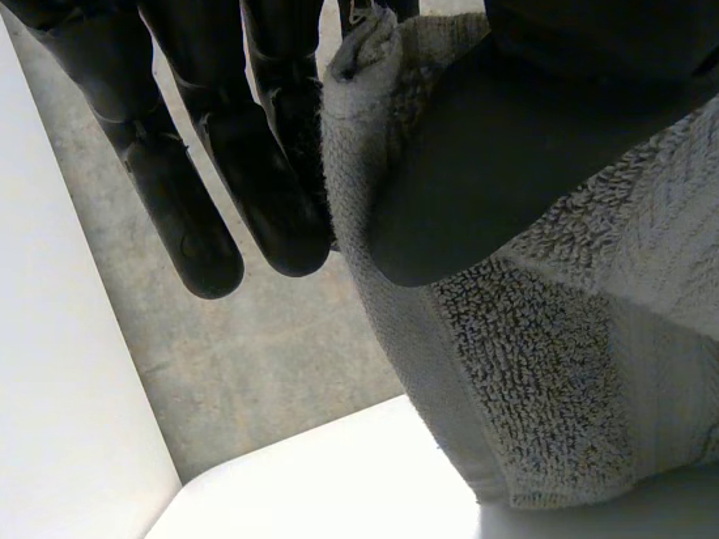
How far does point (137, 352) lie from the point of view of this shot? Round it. 0.60 metres
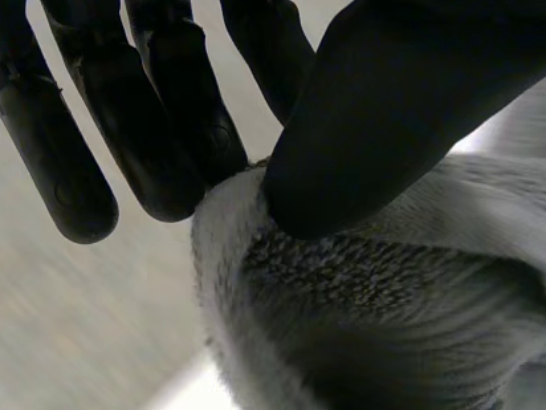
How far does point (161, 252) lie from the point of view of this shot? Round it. 0.70 metres
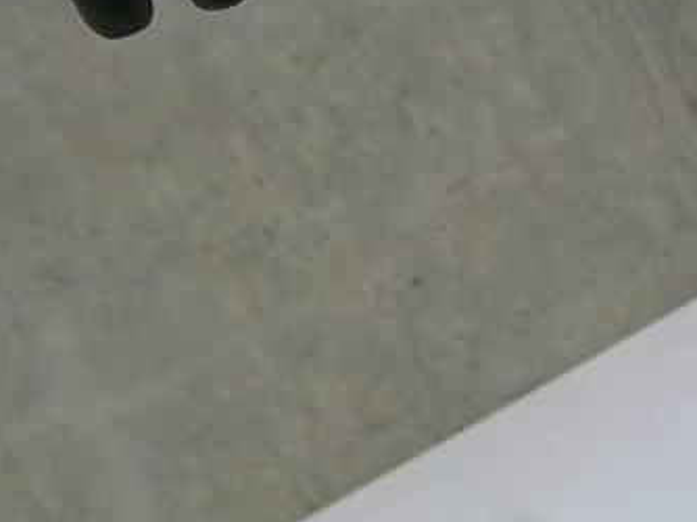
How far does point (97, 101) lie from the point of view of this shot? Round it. 0.52 metres
